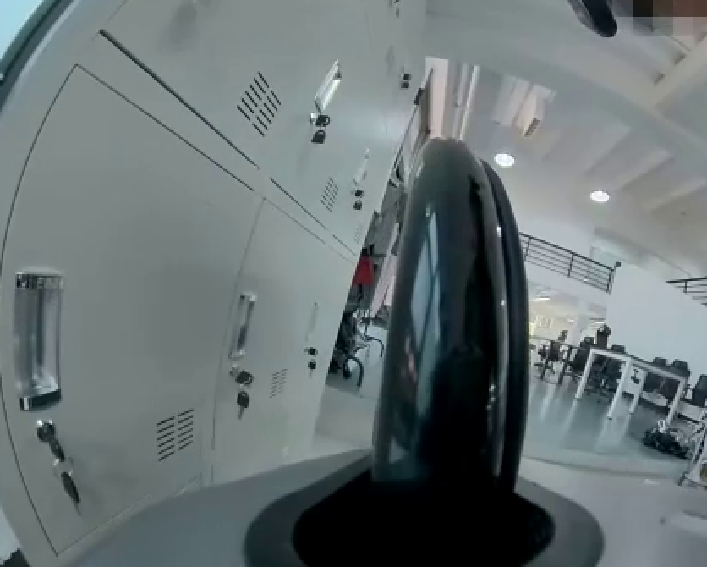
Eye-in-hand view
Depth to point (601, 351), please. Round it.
2.1 meters.
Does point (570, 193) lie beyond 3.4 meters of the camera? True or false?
True.
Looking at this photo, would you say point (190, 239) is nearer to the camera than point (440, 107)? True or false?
True.
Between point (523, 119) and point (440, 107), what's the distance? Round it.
1.8 meters.
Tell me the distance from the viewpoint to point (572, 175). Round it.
5.3 meters.
